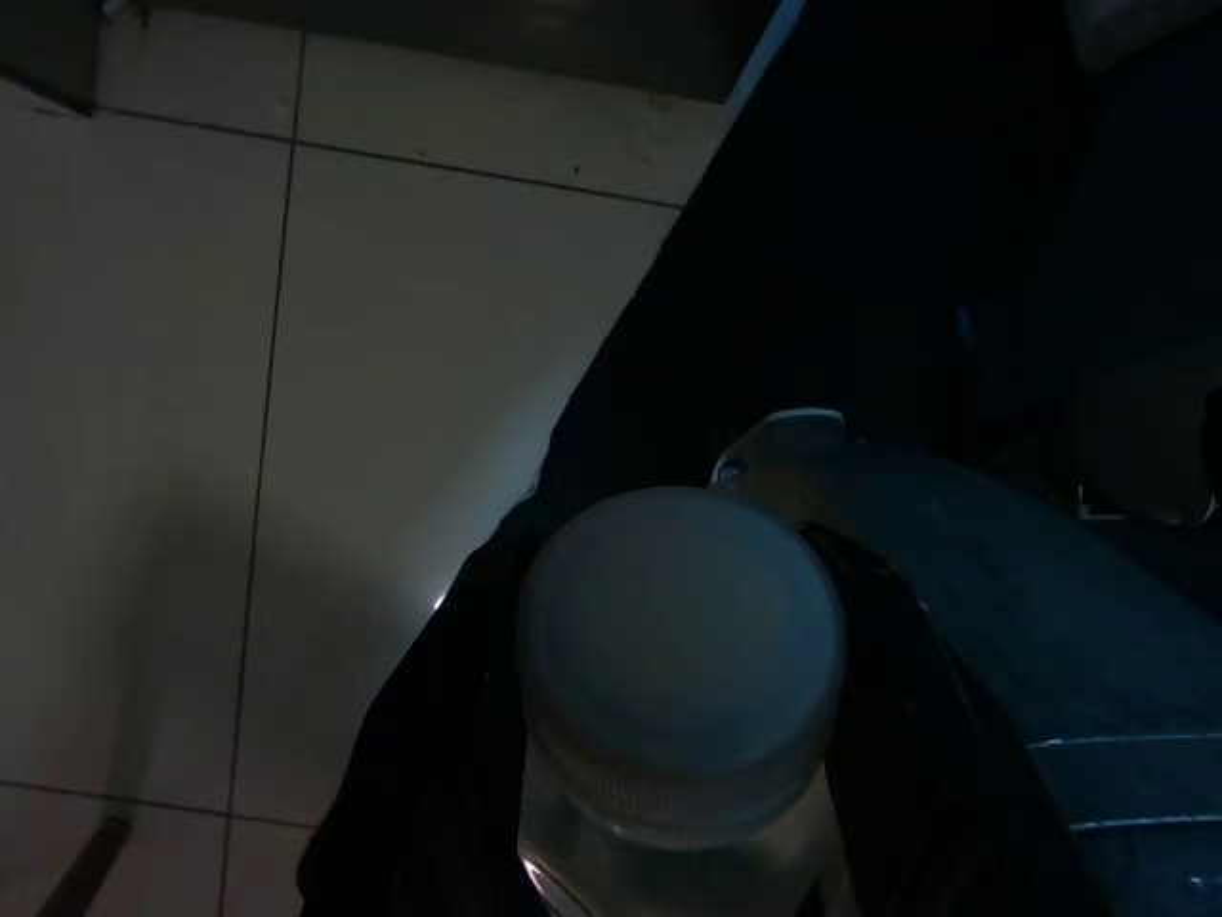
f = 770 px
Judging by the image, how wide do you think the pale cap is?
3.4 cm
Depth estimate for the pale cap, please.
7.8 cm
